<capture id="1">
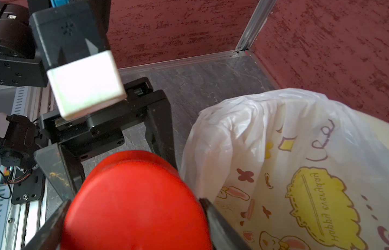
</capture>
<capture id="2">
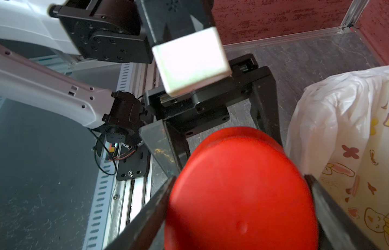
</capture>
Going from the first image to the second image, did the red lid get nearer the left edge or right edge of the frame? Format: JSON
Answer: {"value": "right edge"}
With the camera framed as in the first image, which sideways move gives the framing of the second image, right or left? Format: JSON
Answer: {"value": "left"}
